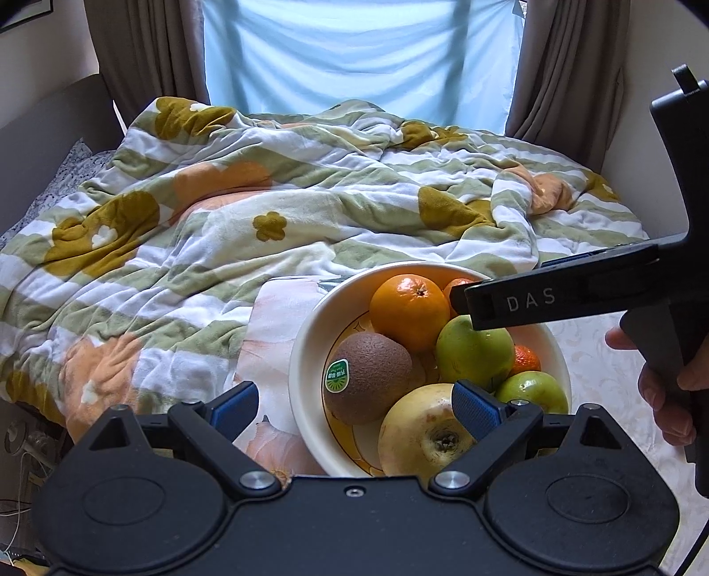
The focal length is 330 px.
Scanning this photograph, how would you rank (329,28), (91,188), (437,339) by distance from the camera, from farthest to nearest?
1. (329,28)
2. (91,188)
3. (437,339)

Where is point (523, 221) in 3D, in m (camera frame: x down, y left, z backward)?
(-0.177, -0.339, -0.585)

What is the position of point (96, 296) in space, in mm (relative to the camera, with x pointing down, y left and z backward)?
(-26, 509, -507)

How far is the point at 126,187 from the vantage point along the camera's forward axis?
67.1 centimetres

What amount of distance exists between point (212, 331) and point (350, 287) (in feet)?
0.996

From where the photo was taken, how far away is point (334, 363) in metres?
0.199

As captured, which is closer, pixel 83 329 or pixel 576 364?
pixel 576 364

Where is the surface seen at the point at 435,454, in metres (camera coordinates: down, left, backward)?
(0.069, -0.039, -0.144)

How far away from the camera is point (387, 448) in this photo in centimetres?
15.9

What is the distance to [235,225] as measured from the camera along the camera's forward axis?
57.5cm

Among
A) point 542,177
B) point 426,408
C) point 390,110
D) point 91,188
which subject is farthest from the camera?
point 390,110

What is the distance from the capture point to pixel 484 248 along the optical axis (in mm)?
517

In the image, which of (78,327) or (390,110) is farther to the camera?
(390,110)

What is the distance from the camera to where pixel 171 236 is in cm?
63.4

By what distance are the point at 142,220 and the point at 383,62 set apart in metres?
1.061

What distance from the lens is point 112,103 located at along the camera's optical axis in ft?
2.928

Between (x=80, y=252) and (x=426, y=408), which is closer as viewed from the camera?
(x=426, y=408)

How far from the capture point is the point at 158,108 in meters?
0.687

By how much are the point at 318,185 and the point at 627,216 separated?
0.895 meters

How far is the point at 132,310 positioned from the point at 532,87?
4.804 feet

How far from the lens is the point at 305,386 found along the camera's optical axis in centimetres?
20.2

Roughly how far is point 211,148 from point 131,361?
0.538m

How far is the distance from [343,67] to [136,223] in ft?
3.236
